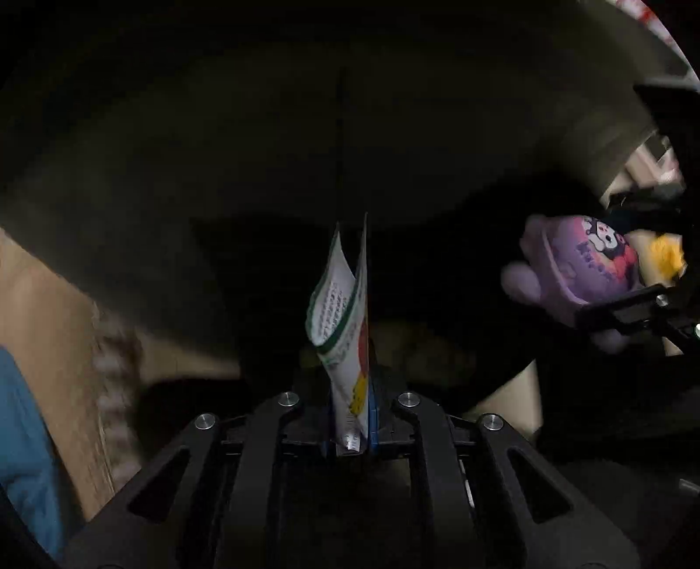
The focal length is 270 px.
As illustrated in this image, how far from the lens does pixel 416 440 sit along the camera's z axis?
2.65 inches

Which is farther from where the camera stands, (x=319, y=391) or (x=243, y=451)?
(x=319, y=391)

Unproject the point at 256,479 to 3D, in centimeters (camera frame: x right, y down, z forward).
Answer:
(-2.3, 4.6, 4.9)

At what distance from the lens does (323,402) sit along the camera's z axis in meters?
0.085

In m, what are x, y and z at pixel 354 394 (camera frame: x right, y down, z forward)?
(0.001, 0.031, 0.073)

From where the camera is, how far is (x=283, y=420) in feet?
0.241

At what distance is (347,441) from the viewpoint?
0.078 metres

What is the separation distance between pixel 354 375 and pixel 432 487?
0.038 meters

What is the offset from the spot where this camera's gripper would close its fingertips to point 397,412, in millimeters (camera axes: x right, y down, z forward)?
(15, 6, -51)

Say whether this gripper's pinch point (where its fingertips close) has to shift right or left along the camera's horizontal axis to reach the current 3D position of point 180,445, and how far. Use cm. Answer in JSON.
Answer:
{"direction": "left", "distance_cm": 5.0}

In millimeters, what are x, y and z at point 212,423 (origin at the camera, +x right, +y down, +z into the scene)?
(-43, 42, 68)

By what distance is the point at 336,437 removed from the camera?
80 millimetres

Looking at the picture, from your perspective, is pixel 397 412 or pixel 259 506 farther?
pixel 397 412

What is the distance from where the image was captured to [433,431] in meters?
0.066

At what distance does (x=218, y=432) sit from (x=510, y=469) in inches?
3.29

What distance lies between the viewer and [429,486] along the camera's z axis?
1.85 inches

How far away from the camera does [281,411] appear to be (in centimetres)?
7.6

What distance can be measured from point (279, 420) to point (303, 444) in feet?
0.035

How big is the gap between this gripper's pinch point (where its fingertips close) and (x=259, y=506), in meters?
0.092

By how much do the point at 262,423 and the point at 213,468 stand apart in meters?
0.022

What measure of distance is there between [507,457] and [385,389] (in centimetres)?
4.9

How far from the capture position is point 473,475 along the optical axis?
2.38 inches

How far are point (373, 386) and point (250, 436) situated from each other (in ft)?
0.152
